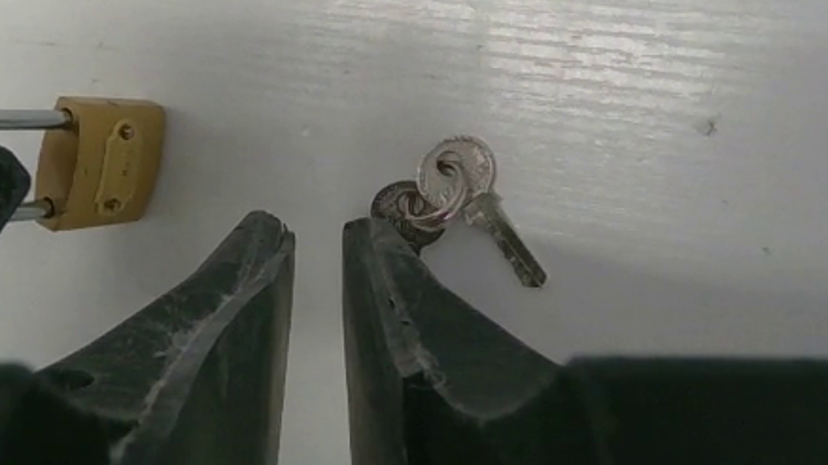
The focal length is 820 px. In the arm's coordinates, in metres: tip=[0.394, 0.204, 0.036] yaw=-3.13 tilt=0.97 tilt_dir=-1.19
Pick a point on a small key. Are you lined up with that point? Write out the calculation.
Small key: pixel (409, 205)
Going straight down, the gripper lands at: (375, 222)
Gap right in the image ~ 0.008 m
Gap up in the image ~ 0.005 m
Image right, in the arm's axes = (cos(yaw), sin(yaw)) = (cos(-3.13), sin(-3.13)) = (-1.000, -0.012)
Image up, in the arm's axes = (-sin(yaw), cos(yaw)) = (0.012, -1.000)
Move = gap right * image right + gap up * image up = 0.008 * (-1.000, -0.012) + 0.005 * (0.012, -1.000) = (-0.008, -0.005) m
Goal = tip + move = (0.394, 0.204) + (-0.008, -0.005) = (0.386, 0.199) m
Length of the move = sqrt((-0.008)**2 + (-0.005)**2) = 0.009 m
Lined up (within 0.02 m)? 0.009 < 0.02, so yes
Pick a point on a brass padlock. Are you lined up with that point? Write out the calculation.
Brass padlock: pixel (97, 169)
Going straight down, the gripper lands at: (375, 222)
Gap right in the image ~ -0.060 m
Gap up in the image ~ 0.011 m
Image right, in the arm's axes = (cos(yaw), sin(yaw)) = (cos(-3.13), sin(-3.13)) = (-1.000, -0.012)
Image up, in the arm's axes = (-sin(yaw), cos(yaw)) = (0.012, -1.000)
Move = gap right * image right + gap up * image up = -0.060 * (-1.000, -0.012) + 0.011 * (0.012, -1.000) = (0.060, -0.010) m
Goal = tip + move = (0.394, 0.204) + (0.060, -0.010) = (0.454, 0.194) m
Length of the move = sqrt(0.060**2 + (-0.010)**2) = 0.061 m
Lined up (within 0.02 m)? 0.061 >= 0.02, so no
